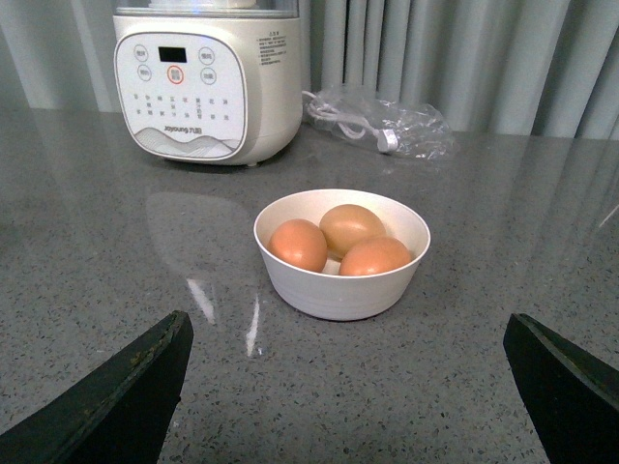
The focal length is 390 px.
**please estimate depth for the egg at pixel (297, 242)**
26.0 cm

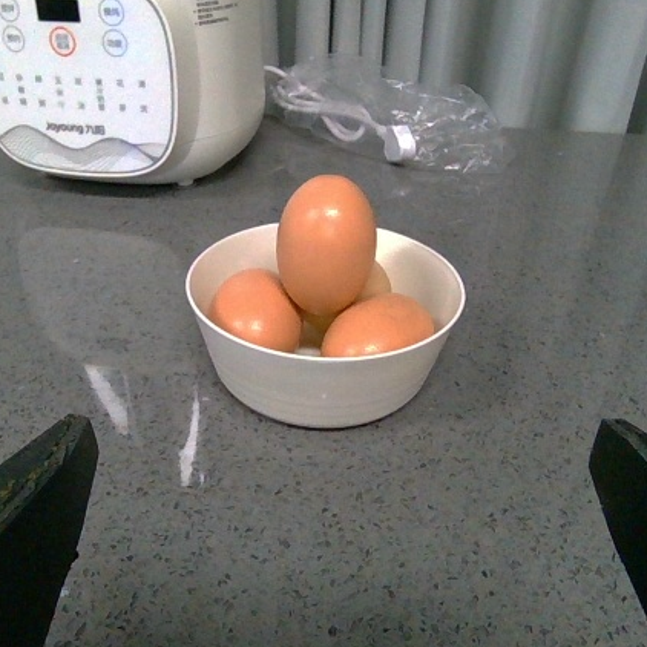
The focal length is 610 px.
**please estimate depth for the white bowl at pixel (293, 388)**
23.1 cm

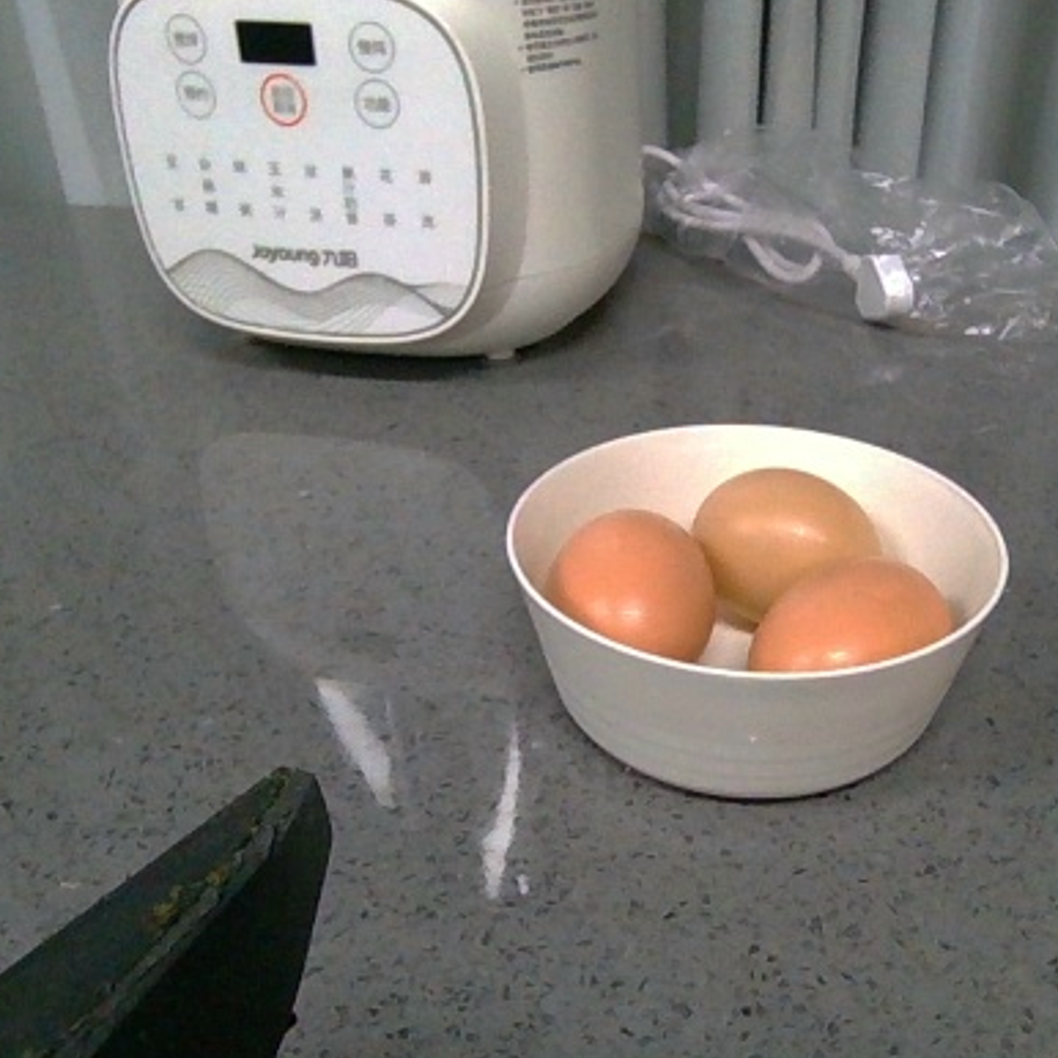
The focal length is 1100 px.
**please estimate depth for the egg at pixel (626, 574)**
25.9 cm

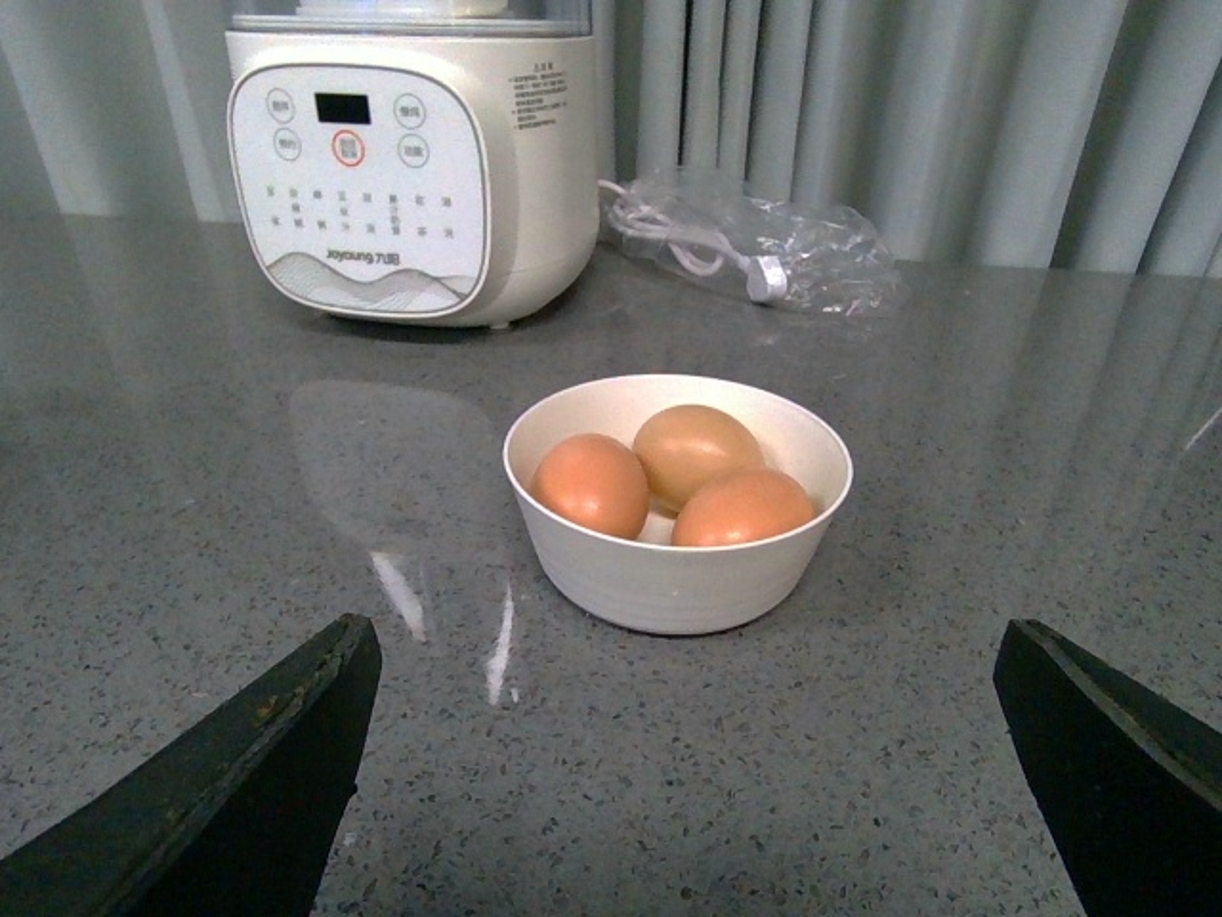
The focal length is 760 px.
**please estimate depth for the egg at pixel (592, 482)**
25.8 cm

